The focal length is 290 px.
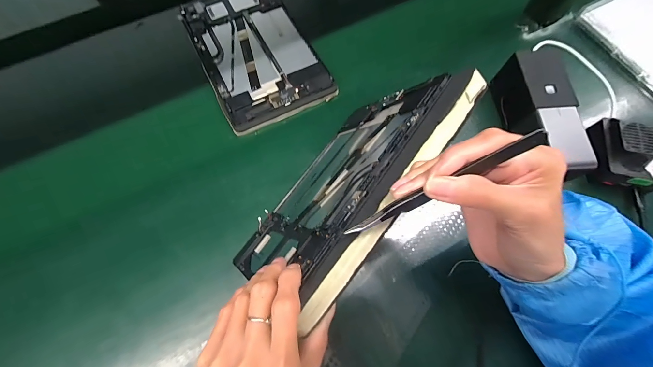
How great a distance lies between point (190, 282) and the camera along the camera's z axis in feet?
1.038

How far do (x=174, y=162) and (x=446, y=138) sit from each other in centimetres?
46.9

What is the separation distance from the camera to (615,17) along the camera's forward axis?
0.517 meters

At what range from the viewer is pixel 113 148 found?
46.1 centimetres

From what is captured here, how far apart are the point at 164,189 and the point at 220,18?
0.971 feet

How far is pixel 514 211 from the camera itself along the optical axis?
0.494 ft

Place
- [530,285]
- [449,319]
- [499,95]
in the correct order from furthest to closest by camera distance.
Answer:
[499,95] → [449,319] → [530,285]

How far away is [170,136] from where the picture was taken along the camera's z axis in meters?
0.516

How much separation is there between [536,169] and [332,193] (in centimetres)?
14.9

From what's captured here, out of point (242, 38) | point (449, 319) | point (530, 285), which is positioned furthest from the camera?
point (242, 38)

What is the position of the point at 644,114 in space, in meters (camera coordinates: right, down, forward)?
(0.436, -0.095, 0.394)

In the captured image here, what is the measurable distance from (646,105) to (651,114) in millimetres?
13

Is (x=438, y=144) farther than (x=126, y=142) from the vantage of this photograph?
No

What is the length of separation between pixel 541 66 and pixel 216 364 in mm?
446

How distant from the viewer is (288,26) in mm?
436

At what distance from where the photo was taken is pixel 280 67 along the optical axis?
0.401 metres

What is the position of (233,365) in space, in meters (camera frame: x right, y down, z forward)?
(-0.049, 0.097, 0.153)

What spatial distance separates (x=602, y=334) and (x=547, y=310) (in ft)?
0.292

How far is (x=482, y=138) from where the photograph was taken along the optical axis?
15.4 centimetres

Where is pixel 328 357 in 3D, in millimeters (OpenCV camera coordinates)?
(2, 175, 289)

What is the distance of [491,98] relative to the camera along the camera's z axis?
401 millimetres

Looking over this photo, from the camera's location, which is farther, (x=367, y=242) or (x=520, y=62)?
(x=520, y=62)

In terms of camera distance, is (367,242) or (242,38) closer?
(367,242)
